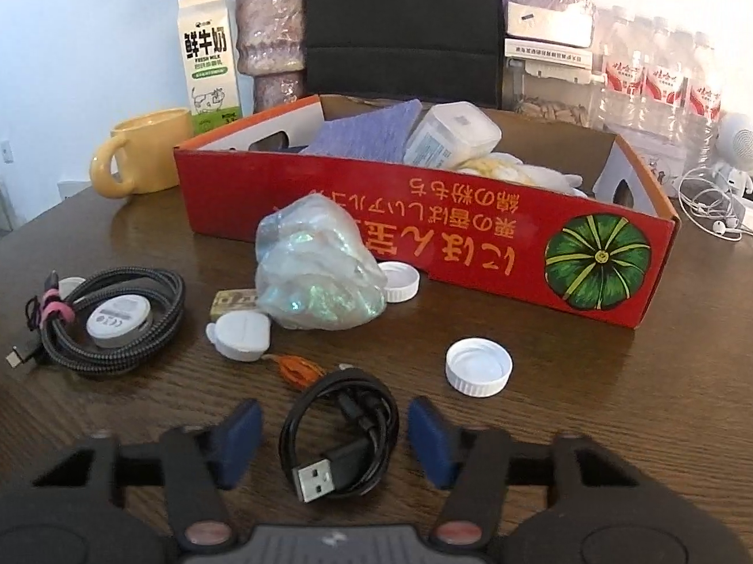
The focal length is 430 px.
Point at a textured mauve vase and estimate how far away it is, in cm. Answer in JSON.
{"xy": [268, 4], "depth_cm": 47.4}
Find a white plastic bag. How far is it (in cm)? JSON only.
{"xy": [319, 277], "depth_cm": 18.8}
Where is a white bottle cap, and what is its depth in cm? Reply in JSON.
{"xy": [239, 334], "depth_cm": 20.2}
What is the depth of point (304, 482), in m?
0.131
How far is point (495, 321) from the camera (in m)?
0.220
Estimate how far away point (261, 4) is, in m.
0.474
